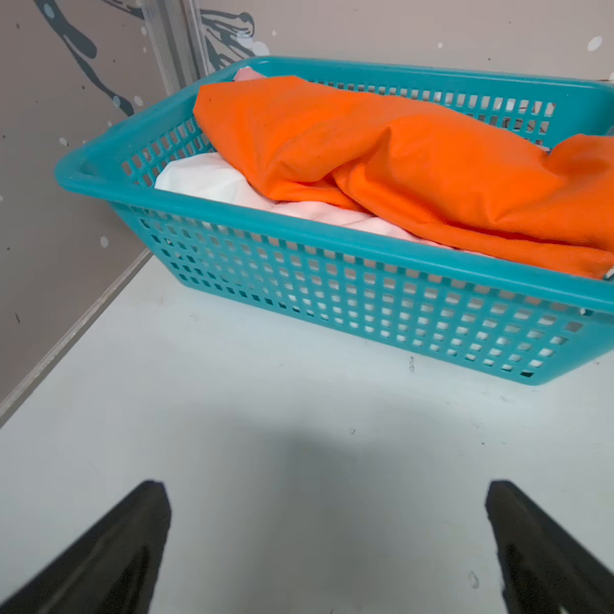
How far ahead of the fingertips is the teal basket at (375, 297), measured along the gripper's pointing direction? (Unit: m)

0.112 meters

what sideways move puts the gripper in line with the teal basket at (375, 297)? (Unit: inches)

1.0 inches to the right

